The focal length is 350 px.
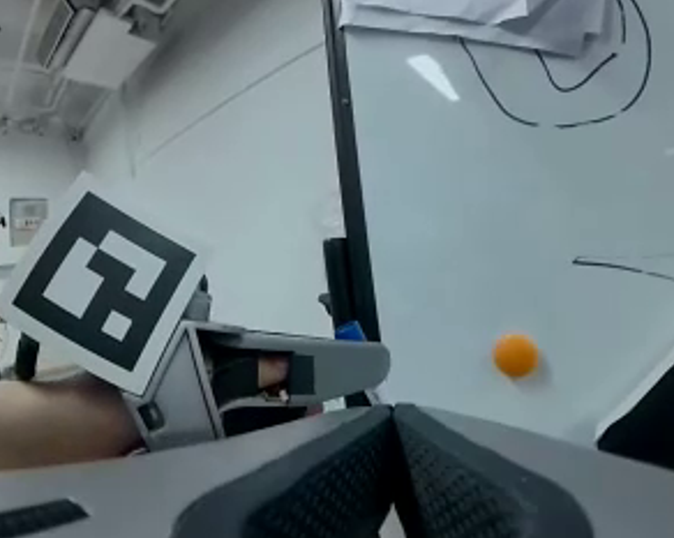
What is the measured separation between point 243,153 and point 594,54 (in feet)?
6.518

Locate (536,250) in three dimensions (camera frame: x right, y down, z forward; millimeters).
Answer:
(128, -10, 200)

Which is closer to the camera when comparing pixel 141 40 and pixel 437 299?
pixel 437 299

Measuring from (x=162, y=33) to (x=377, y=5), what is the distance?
3.243 m

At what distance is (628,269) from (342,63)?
276 mm

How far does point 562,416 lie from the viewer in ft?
0.651

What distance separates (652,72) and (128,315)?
0.297 meters

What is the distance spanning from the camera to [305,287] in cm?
169.1

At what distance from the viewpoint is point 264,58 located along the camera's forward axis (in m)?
1.790

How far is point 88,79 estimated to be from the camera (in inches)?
106.33

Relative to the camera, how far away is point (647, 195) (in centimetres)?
15.3

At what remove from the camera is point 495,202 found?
0.214m

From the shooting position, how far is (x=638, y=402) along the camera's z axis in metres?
0.148

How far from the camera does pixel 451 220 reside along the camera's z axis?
235mm

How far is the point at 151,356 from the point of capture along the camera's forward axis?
12.2cm

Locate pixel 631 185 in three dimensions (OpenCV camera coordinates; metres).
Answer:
(0.174, -0.047, 0.159)

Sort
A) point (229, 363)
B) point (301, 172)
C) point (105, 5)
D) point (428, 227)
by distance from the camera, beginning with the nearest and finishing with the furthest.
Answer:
point (229, 363), point (428, 227), point (301, 172), point (105, 5)

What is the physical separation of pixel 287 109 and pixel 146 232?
1772 millimetres

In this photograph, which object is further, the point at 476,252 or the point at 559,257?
the point at 476,252

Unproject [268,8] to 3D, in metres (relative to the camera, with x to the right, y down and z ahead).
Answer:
(-0.454, -1.526, 1.751)

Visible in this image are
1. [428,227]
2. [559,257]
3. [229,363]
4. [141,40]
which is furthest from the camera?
[141,40]

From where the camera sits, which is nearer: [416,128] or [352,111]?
[416,128]

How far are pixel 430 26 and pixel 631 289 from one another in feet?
0.770
